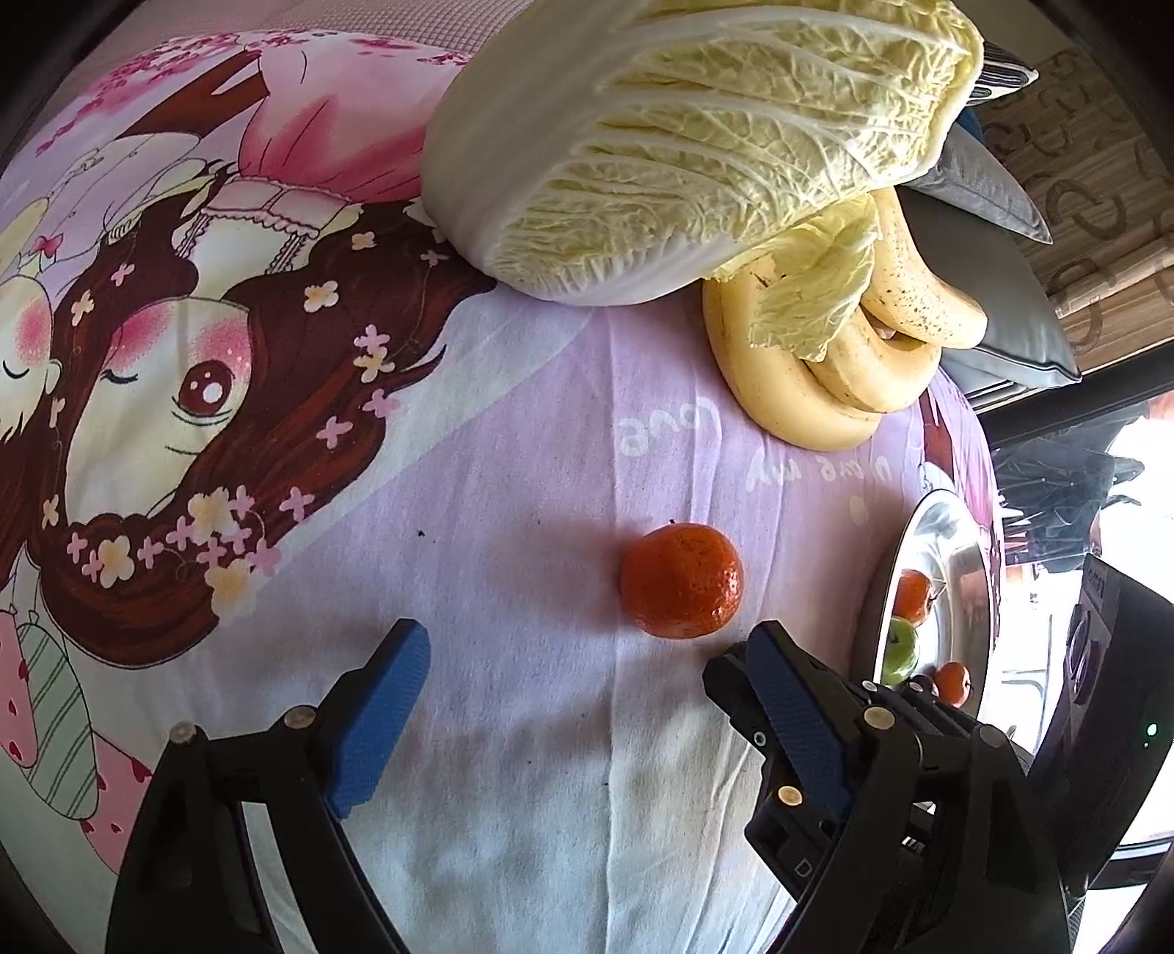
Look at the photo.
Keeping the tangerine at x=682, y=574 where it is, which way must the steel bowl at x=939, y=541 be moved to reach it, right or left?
left
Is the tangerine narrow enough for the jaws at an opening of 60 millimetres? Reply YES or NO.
YES
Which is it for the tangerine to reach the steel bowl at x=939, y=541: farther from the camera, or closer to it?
farther
